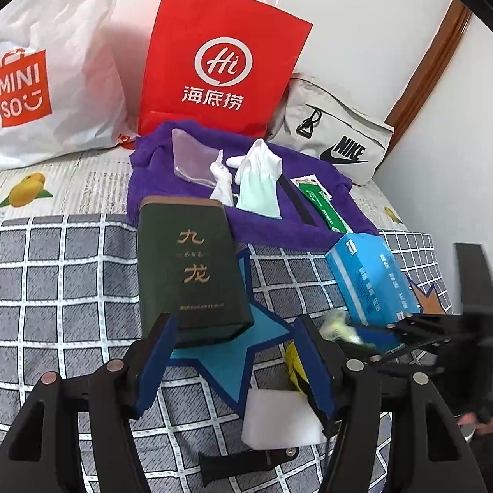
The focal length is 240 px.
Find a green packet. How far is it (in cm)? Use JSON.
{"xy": [324, 209], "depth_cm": 37.1}
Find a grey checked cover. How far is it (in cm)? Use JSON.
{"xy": [44, 290], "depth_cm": 16.9}
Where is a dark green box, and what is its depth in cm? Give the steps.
Position in the image: (188, 267)
Endpoints: (137, 274), (238, 266)
Size in the image = √((238 - 137)² + (274 - 266)²) = 101 px
True size ≈ 7.7 cm
Depth = focal length × true size / size in the image = 240 × 7.7 / 101 = 18.3 cm
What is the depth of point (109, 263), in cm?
20.4
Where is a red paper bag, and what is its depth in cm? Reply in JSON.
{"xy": [223, 65], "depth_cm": 27.1}
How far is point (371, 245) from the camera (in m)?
0.277
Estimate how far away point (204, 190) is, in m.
0.296
